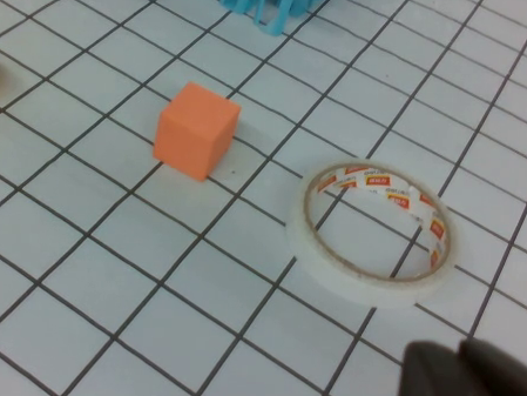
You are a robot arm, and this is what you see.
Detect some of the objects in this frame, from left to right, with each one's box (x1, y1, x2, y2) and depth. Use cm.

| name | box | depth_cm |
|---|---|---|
| orange cube | [154, 82, 241, 181] | 39.8 |
| white tape roll | [286, 160, 458, 308] | 38.1 |

